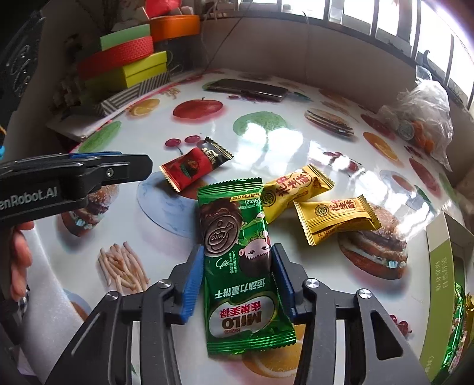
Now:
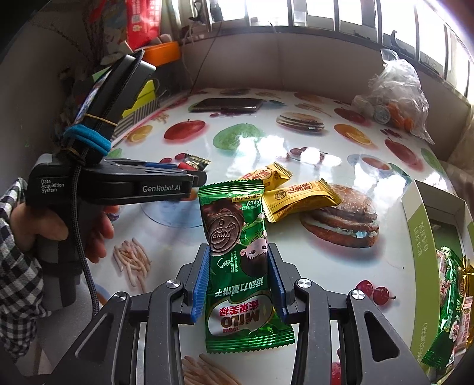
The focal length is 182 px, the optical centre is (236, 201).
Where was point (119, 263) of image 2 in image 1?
[107, 274]
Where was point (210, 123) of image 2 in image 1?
[229, 105]
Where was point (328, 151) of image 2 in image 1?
[360, 161]
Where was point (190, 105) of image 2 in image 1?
[205, 83]
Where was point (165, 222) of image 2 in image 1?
[170, 227]
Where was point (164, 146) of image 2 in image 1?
[172, 124]
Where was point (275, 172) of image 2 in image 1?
[315, 179]
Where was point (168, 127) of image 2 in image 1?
[178, 103]
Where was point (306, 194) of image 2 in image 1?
[351, 215]
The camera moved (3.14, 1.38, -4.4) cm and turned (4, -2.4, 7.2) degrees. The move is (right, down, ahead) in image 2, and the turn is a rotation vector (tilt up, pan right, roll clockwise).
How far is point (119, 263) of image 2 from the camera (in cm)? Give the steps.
Same point in image 1: (107, 274)
Lens distortion: too large to triangulate
Estimated depth: about 15.5 cm
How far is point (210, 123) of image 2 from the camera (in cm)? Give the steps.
Same point in image 1: (229, 105)
Lens distortion: too large to triangulate
Estimated depth: about 33.0 cm
